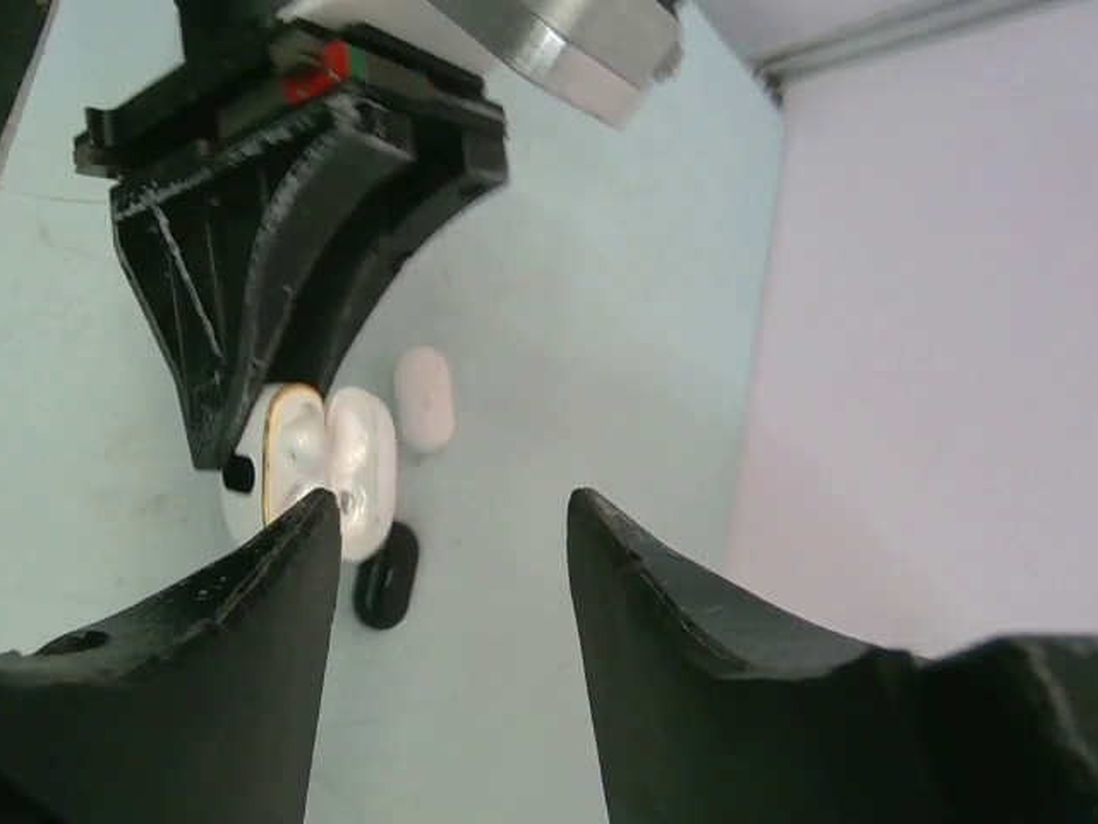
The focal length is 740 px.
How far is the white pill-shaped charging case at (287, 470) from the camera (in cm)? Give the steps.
Physical span ≈ 5.0 cm
Edges: (227, 467), (395, 478)
Span in pixels = √((395 − 227)² + (478 − 467)²) = 168 px
Distance = focal length × physical span / span in pixels = 740 × 5.0 / 168 = 22.0 cm
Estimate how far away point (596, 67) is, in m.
0.14
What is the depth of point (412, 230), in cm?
20.9
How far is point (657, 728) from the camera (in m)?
0.08
